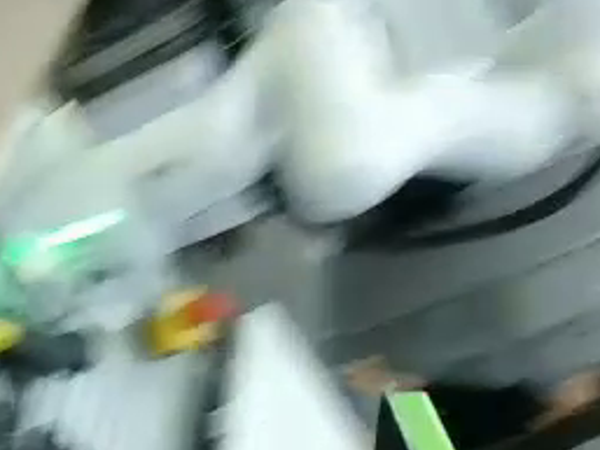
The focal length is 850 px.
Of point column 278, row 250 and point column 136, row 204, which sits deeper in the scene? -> point column 278, row 250
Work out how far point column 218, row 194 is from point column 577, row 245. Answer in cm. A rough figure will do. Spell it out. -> two hundred seventy-six centimetres
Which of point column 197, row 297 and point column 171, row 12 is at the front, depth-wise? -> point column 197, row 297
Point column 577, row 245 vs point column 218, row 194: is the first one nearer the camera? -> no
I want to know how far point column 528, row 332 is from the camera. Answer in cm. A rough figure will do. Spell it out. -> three hundred thirty-five centimetres
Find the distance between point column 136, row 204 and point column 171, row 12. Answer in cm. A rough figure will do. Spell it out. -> one hundred seventy-four centimetres
